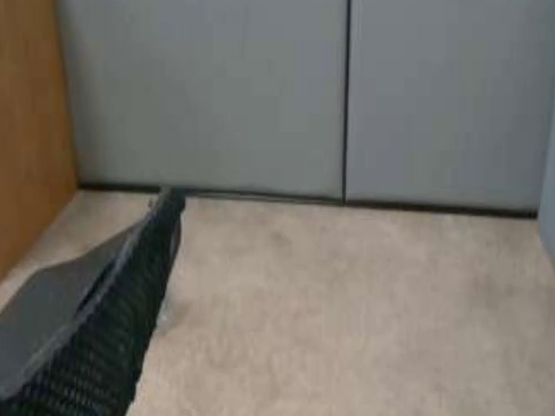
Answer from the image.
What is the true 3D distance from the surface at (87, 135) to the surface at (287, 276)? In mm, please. 496 mm
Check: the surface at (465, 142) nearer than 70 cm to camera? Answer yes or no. no
